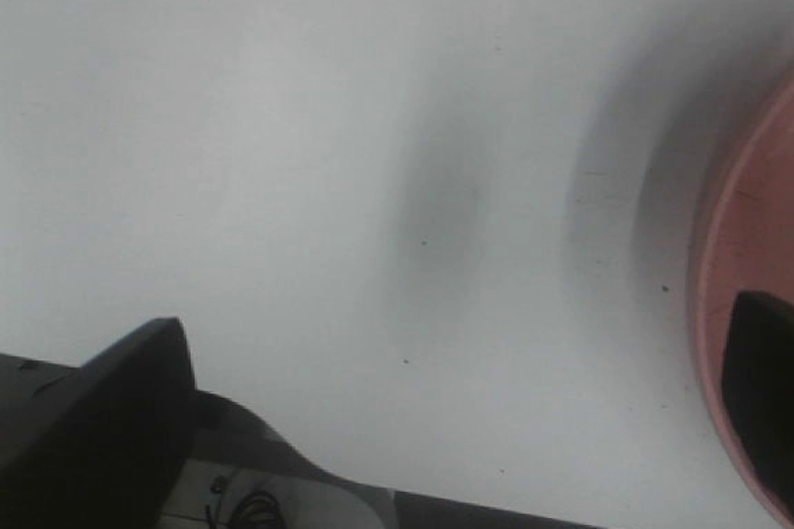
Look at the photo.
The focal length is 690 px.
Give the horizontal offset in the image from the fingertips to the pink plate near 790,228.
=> Right by 12.1 cm.
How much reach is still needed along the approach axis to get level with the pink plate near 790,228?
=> Around 12.6 cm.
